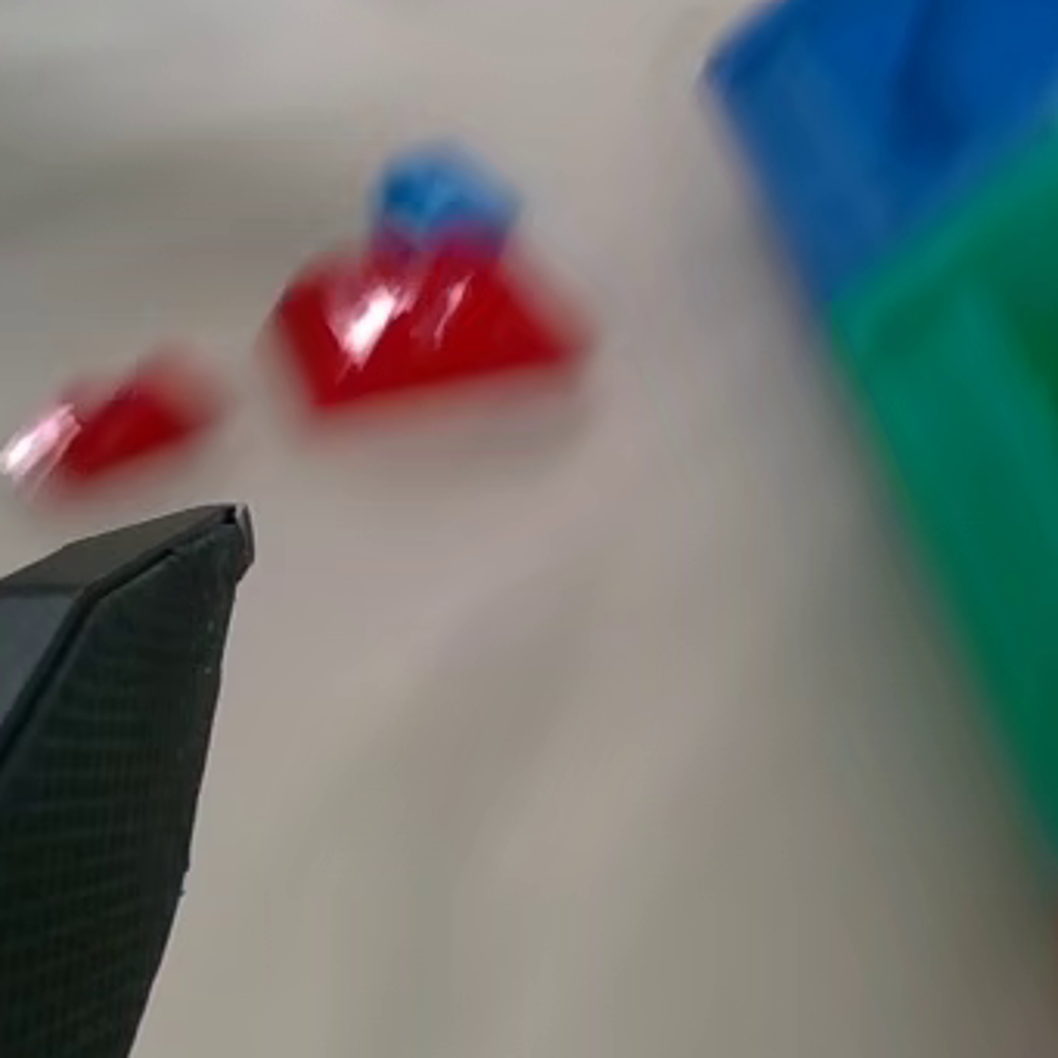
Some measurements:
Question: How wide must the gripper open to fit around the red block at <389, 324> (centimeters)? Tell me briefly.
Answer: The width of the red block at <389, 324> is 2.9 cm.

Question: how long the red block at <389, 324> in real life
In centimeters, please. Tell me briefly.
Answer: Judging from the image, the red block at <389, 324> is about 6.0 cm long.

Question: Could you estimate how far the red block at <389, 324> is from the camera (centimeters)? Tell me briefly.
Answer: The red block at <389, 324> appears at a camera distance of 26.0 cm.

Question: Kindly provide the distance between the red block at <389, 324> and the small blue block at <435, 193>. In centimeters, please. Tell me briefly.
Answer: Straight-line distance, the red block at <389, 324> to the small blue block at <435, 193>: 5.0 cm.

